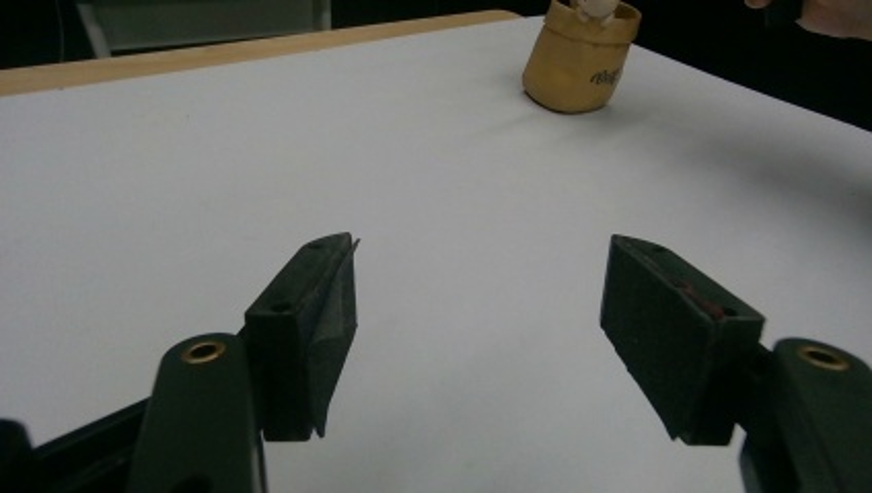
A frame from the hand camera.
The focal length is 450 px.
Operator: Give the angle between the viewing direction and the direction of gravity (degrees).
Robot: 48°
